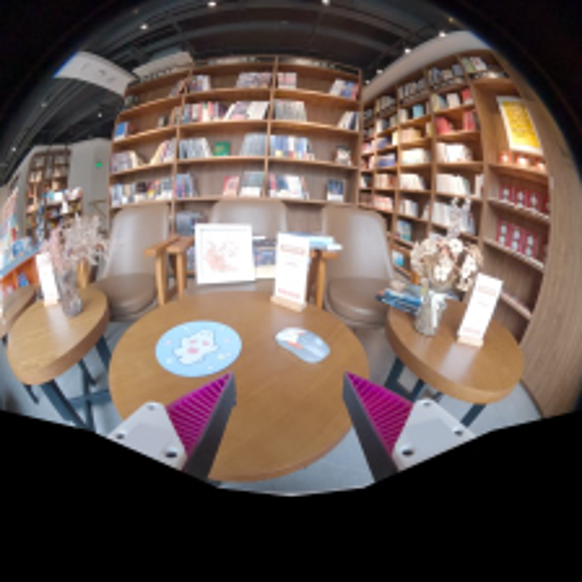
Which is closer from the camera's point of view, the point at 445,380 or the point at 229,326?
the point at 445,380

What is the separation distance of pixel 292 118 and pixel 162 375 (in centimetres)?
211.3

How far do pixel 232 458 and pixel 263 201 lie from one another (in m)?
1.230

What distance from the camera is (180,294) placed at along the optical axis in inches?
40.03

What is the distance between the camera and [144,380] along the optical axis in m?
0.346

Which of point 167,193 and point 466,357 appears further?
point 167,193

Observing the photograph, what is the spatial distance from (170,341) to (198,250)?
634mm

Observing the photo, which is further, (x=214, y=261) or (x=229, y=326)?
(x=214, y=261)

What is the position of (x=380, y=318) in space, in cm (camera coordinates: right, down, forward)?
(37.9, 12.0, 90.8)

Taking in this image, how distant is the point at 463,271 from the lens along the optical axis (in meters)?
0.423

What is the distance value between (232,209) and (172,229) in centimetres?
112.9

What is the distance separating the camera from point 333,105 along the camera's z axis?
1676 millimetres

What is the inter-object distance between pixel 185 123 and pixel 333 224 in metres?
1.688

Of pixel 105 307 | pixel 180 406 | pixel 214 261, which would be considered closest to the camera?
pixel 180 406

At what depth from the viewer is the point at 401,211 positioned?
9.019 ft

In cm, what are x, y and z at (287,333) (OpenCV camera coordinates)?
(-0.9, 9.9, 50.7)

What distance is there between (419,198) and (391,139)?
122.6cm

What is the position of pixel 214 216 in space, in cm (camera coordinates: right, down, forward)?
(-42.9, -40.9, 118.1)

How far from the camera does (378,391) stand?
0.391ft

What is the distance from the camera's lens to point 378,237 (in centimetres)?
130.7

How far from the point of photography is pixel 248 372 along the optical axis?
16.59 inches

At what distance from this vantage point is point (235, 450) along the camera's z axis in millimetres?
261

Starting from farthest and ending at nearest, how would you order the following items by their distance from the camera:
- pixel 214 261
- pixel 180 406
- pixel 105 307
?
pixel 214 261, pixel 105 307, pixel 180 406
